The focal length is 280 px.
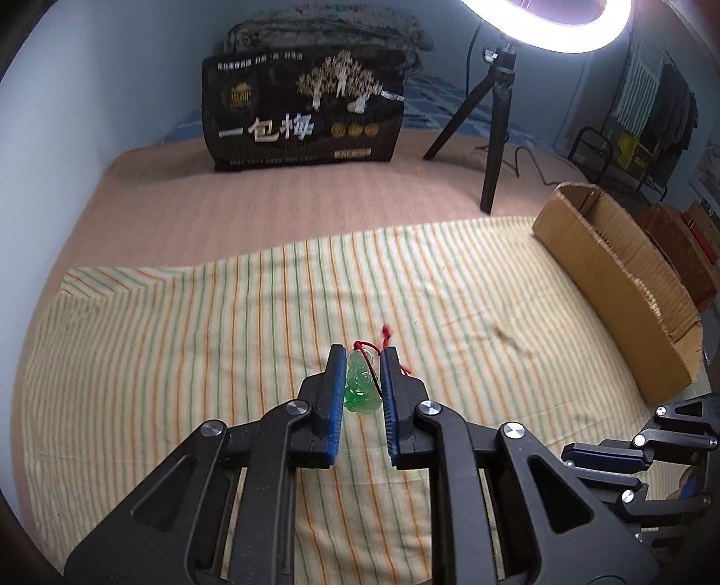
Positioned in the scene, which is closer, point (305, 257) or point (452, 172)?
point (305, 257)

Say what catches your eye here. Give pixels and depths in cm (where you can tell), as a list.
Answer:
- ring light tripod (498, 123)
- open cardboard box (621, 288)
- black printed bag (306, 113): 27.1 cm
- green carved pendant (360, 386): 13.4 cm
- striped cloth (180, 342): 15.7 cm

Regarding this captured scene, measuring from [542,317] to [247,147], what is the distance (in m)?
0.354

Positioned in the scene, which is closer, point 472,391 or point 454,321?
point 472,391

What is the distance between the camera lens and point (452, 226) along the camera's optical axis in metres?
0.257

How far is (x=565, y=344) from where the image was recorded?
0.183m

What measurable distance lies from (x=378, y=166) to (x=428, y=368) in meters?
0.259

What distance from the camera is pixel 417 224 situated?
25.1cm

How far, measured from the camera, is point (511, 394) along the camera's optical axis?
6.18 inches

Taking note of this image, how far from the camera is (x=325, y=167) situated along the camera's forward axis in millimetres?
315

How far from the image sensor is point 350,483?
0.397 feet

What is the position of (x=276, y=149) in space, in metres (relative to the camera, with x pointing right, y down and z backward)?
(-0.099, -0.159, -0.290)

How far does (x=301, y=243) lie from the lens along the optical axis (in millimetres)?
222

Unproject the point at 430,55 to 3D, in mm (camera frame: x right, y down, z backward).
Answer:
(383, -1250, -1098)

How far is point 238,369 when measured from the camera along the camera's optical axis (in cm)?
15.4

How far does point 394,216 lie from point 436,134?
28.8cm

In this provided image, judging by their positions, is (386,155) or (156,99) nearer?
(386,155)

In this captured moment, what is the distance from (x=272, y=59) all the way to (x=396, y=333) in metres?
0.302
